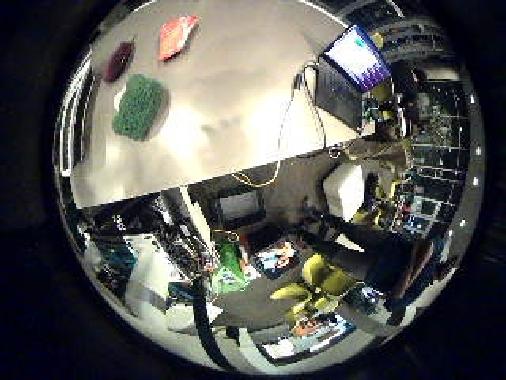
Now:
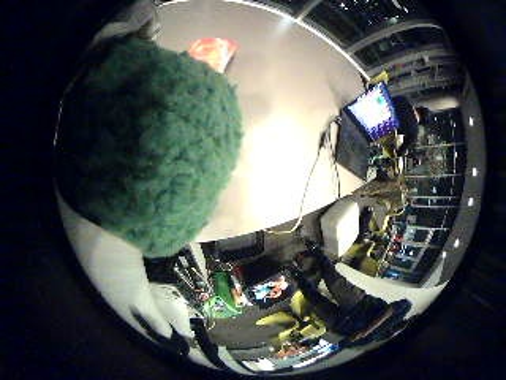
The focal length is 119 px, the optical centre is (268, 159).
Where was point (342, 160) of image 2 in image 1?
[325, 106]
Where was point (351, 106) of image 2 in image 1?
[330, 52]
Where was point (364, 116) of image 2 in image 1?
[347, 62]
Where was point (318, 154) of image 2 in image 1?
[292, 95]
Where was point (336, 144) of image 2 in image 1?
[315, 90]
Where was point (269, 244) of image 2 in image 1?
[271, 211]
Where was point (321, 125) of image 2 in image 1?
[294, 70]
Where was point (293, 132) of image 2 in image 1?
[260, 75]
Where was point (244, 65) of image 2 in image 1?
[208, 31]
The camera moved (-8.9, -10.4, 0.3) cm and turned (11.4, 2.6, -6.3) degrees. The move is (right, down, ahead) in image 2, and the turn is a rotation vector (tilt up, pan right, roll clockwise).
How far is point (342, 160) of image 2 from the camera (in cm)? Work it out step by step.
Same point in image 1: (325, 106)
Lens distortion: too large to triangulate
Depth by eye ≈ 43.3 cm
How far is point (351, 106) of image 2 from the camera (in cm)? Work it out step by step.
Same point in image 1: (330, 52)
Lens distortion: too large to triangulate
Depth by eye ≈ 43.4 cm
